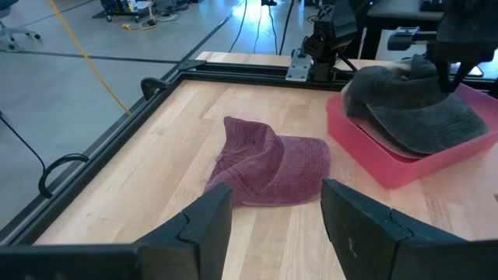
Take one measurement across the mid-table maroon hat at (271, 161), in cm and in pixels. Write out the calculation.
Actual span ≈ 11.3 cm
Endpoints: (260, 205), (279, 135)
Apparent span = sqrt((279 - 260)^2 + (205 - 135)^2) = 73 px
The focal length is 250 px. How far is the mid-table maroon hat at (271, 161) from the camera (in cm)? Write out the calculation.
Depth = focal length * actual span / apparent span = 250 * 11.3 / 73 = 38.7 cm
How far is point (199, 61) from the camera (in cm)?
71.8
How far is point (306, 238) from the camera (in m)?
0.335
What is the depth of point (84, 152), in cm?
181.1
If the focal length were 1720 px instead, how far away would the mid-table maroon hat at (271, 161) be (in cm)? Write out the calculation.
Depth = focal length * actual span / apparent span = 1720 * 11.3 / 73 = 266.2 cm
